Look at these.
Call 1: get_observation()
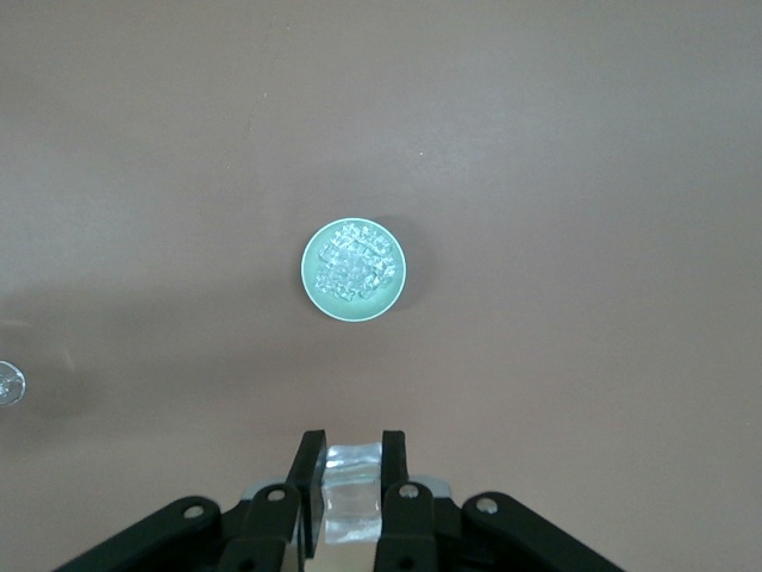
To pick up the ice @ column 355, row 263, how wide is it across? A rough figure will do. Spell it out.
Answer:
Ten centimetres
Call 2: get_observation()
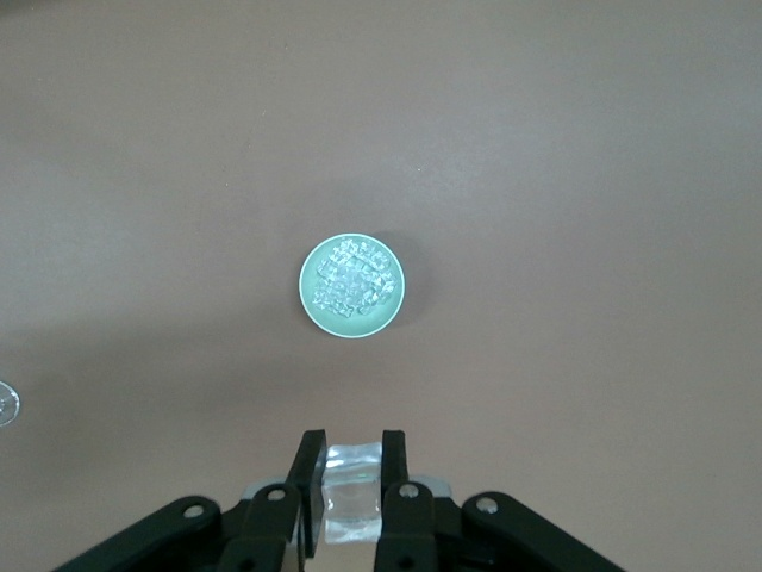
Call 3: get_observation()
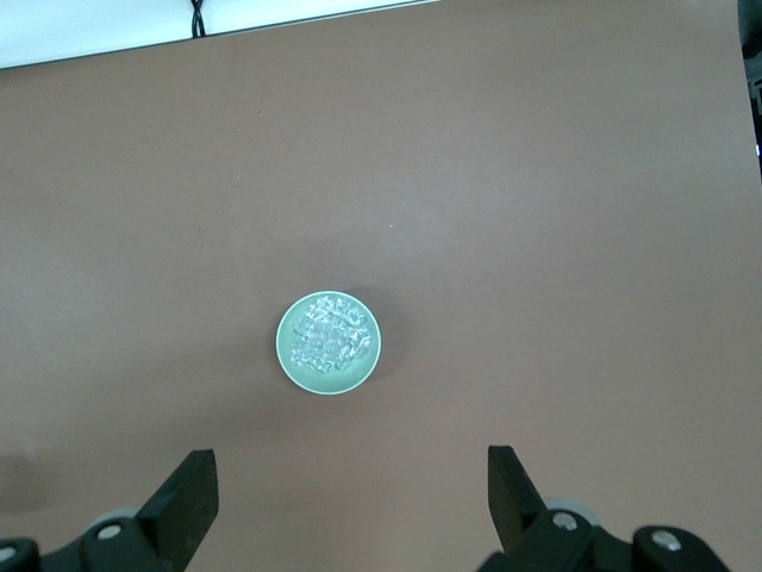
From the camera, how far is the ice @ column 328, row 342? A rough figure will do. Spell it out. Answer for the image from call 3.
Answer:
Sixty-two centimetres
